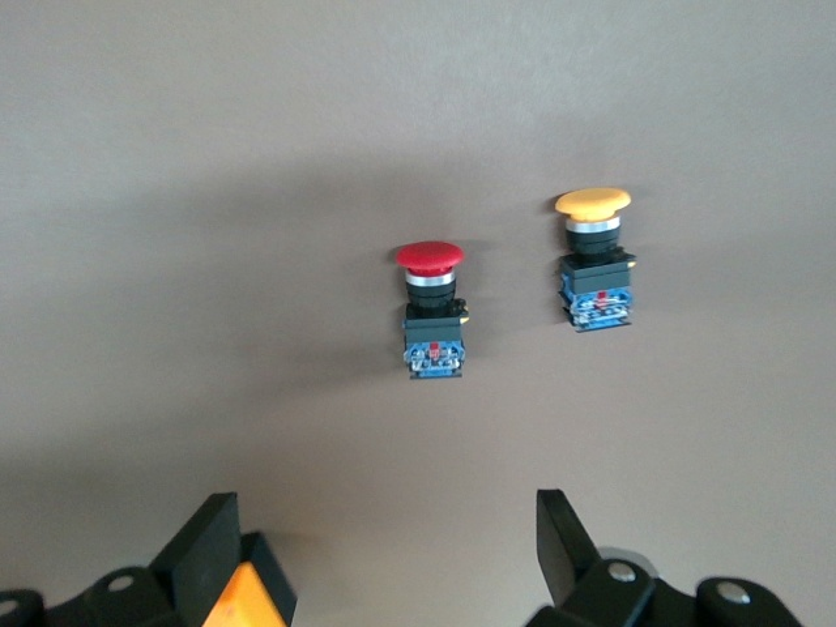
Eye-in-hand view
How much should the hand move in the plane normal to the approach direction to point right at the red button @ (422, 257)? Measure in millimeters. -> Right by 13 mm, up by 77 mm
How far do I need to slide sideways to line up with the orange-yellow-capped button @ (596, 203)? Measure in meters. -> Right by 0.104 m
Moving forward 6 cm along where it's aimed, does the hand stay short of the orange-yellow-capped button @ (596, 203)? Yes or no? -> Yes
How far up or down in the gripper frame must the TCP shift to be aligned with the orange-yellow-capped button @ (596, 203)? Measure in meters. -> Up by 0.106 m
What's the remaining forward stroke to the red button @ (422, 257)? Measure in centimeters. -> About 12.7 cm
